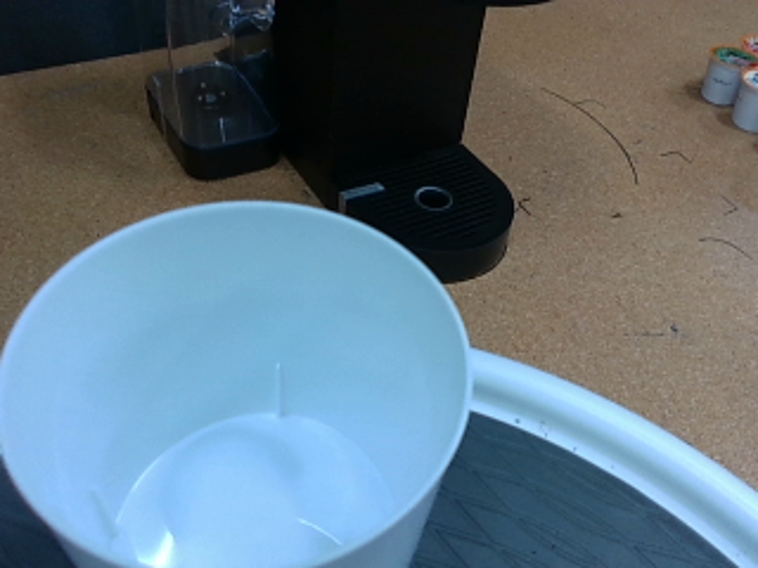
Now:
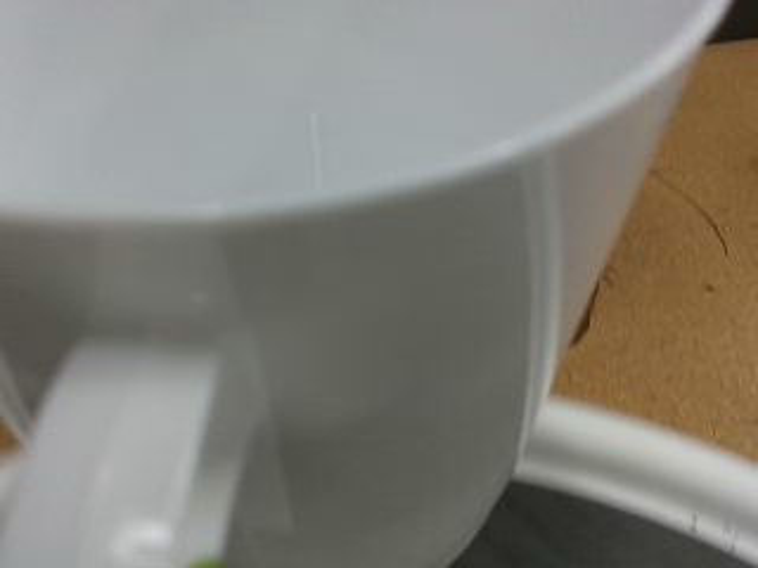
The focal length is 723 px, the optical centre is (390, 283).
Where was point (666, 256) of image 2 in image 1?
[581, 186]
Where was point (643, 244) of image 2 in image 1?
[560, 175]
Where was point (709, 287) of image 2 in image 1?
[617, 214]
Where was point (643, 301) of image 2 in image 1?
[555, 228]
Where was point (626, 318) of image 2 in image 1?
[539, 244]
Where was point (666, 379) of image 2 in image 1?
[570, 299]
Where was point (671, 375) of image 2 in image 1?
[574, 294]
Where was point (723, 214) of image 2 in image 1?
[637, 144]
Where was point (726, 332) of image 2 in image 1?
[627, 255]
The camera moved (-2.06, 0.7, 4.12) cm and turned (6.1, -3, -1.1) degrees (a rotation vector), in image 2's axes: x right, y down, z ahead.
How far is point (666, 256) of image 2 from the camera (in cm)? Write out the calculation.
Same point in image 1: (581, 186)
Lens distortion: small
Without the rotation = (581, 186) rotated by (-6.1, 3, 1.1) degrees = (621, 267)
Disparity in x = 621 - 666 = -45 px
Pixels from centre = 621 - 390 = 231 px
Depth = (focal length × move right - pixels from centre × move ahead) / disparity = (723 × (-2.06) - 231 × 4.12) / (-45) = (-1489.38 - 951.72) / (-45) = -2441.1 / (-45) = 54.2 cm
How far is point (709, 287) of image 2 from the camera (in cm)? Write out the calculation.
Same point in image 1: (617, 214)
Lens distortion: small
Without the rotation = (617, 214) rotated by (-6.1, 3, 1.1) degrees = (659, 295)
Disparity in x = 659 - 709 = -50 px
Pixels from centre = 659 - 390 = 269 px
Depth = (focal length × move right - pixels from centre × move ahead) / disparity = (723 × (-2.06) - 269 × 4.12) / (-50) = (-1489.38 - 1108.28) / (-50) = -2597.66 / (-50) = 52.0 cm
